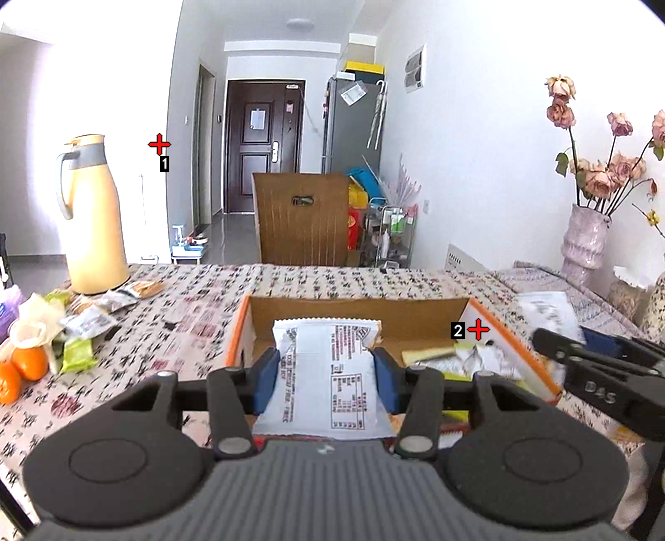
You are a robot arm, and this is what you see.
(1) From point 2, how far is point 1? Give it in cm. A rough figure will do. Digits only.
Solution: 274
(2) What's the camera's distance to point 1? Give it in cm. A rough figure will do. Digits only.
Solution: 221
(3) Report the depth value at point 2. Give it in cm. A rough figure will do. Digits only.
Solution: 40
